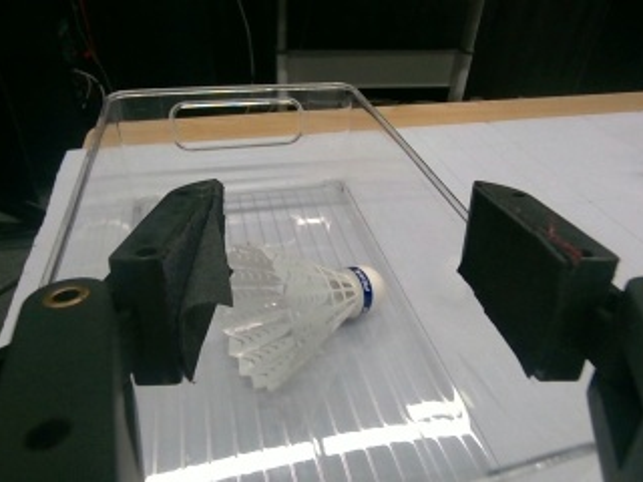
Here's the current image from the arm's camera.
How far away from the viewer does pixel (x=348, y=420) sit? Tell me briefly.
=> 7.5 inches from the camera.
Need depth of pixel (x=515, y=215) from the camera. Tell me briefly.
=> Looks like 3.6 inches.
Answer this for the image: pixel (x=201, y=242) closer to the camera than pixel (x=316, y=51)?
=> Yes.
Estimate the camera's range to pixel (x=175, y=111). Tell me briefly.
=> The camera is 11.1 inches from pixel (x=175, y=111).
